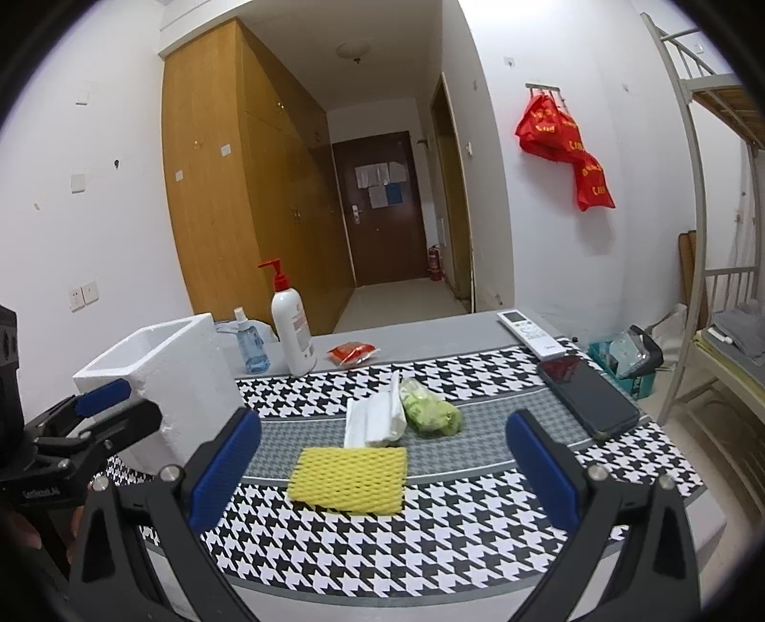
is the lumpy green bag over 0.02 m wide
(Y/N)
Y.

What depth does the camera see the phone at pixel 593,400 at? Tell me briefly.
The depth of the phone at pixel 593,400 is 0.279 m.

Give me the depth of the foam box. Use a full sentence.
The picture puts the foam box at a depth of 0.270 m.

